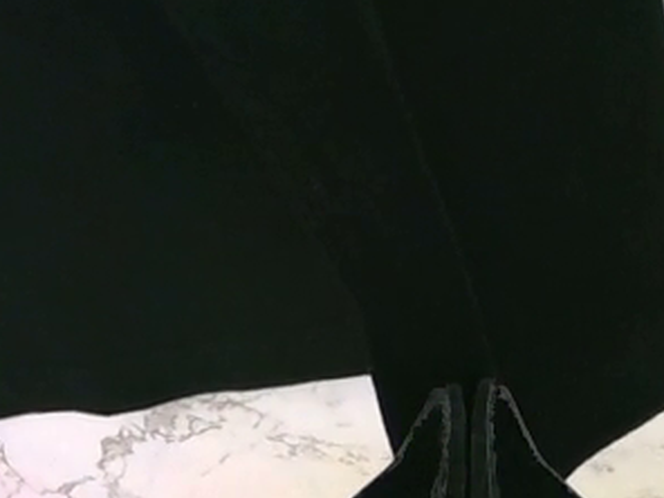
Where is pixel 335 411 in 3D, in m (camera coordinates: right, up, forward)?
(0.002, -0.053, 0.291)

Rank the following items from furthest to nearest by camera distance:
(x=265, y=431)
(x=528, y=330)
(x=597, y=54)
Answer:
(x=265, y=431), (x=528, y=330), (x=597, y=54)

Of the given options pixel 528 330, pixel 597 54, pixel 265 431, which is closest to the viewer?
pixel 597 54

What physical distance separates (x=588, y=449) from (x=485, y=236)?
2.85 inches

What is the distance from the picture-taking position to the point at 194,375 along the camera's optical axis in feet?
0.977

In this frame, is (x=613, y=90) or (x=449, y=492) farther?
(x=613, y=90)

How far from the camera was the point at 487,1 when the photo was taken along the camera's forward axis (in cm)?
18.8

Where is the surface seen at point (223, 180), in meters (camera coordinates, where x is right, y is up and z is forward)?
(-0.028, 0.018, 0.248)

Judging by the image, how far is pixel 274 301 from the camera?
0.266 metres

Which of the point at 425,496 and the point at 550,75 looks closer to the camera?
the point at 425,496

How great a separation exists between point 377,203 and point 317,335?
0.190 feet

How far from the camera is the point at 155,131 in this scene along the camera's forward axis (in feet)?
0.812

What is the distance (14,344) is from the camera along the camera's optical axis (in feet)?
1.074

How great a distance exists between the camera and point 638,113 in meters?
0.190

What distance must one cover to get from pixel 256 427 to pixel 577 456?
0.117 m

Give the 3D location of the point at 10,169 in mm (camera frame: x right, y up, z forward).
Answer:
(-93, 23, 277)

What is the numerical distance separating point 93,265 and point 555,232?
148 mm

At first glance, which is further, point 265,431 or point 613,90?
point 265,431

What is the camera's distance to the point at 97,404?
32.7cm

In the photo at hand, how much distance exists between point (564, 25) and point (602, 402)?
104 mm

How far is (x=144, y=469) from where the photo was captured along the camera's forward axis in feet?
1.156

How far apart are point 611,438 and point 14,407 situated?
0.746 feet

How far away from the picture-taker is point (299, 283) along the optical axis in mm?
258
